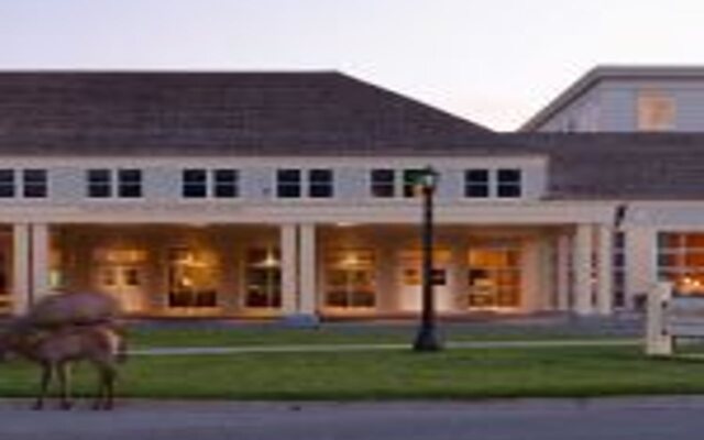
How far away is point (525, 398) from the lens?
23.2 metres

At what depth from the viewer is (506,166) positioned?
197ft

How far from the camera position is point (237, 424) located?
2047 centimetres

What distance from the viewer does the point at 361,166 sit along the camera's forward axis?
59.6 metres

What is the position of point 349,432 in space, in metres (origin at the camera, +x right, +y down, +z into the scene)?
(-0.03, 2.18, 19.27)

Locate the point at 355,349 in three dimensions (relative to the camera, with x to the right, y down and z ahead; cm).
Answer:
(7, 242, 3519)

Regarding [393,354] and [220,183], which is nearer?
[393,354]

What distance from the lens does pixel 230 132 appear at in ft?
196

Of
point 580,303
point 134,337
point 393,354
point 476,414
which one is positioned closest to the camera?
point 476,414

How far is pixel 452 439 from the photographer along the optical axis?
60.3ft

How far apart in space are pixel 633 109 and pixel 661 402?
52.2 meters

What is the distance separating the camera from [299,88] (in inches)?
2466

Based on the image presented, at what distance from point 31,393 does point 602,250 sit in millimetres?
37238

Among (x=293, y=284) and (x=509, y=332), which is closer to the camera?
(x=509, y=332)

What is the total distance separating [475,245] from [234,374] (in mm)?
39242

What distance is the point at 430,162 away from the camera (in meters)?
59.9

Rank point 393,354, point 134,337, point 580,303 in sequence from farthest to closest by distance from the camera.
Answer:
point 580,303 > point 134,337 > point 393,354

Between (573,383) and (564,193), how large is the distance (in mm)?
37649

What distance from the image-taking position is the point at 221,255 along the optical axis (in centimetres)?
6556

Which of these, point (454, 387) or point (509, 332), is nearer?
point (454, 387)

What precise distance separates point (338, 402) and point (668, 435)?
5321 mm

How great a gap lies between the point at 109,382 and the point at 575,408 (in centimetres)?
567

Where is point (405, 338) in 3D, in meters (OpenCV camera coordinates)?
(1.21, 2.68, 42.59)
